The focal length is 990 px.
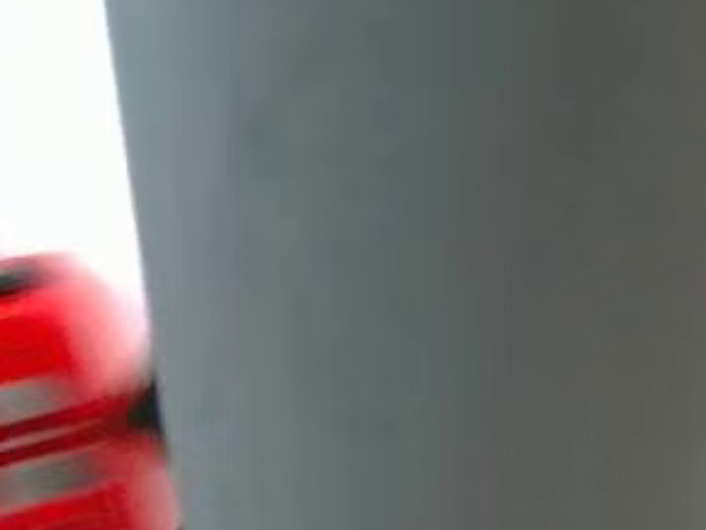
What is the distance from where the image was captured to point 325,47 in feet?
0.138

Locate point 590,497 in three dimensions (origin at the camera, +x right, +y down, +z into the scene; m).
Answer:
(0.011, 0.011, 0.046)

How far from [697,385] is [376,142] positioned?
0.018m

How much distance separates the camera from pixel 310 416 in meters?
0.048

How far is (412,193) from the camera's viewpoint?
0.043 m

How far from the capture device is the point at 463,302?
0.044 m

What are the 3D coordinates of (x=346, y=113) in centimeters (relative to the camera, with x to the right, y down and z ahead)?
(0.0, -0.6, 4.3)

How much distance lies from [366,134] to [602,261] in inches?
0.46

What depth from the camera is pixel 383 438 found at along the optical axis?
0.047 meters

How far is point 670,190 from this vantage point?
4.1 cm

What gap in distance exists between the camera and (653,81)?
0.130 ft

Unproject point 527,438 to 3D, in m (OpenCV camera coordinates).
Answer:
(0.008, 0.008, 0.045)

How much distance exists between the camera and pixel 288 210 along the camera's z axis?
4.6cm

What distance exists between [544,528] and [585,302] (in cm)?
1.2

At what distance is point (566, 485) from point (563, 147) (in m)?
0.016

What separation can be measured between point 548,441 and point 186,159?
0.072 ft

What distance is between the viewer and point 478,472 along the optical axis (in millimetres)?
46
